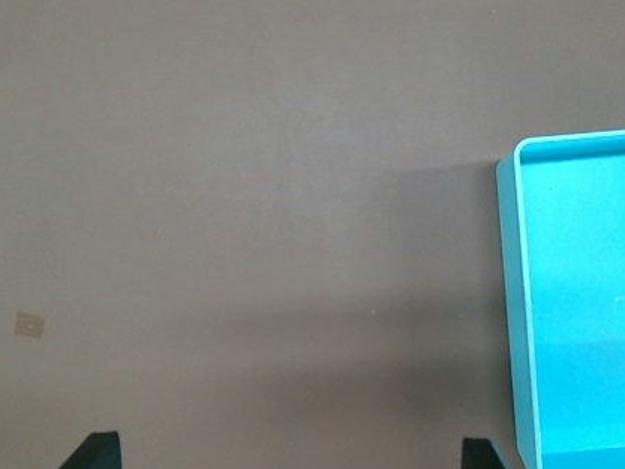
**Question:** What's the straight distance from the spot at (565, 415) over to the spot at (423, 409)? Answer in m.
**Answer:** 0.143

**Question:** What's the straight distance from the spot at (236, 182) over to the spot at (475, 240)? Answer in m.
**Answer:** 0.245

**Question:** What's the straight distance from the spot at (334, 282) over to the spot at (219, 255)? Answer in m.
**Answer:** 0.119

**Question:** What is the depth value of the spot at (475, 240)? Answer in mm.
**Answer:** 568

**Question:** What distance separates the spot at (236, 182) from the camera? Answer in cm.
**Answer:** 58.2

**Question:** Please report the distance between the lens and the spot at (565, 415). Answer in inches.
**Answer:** 22.3

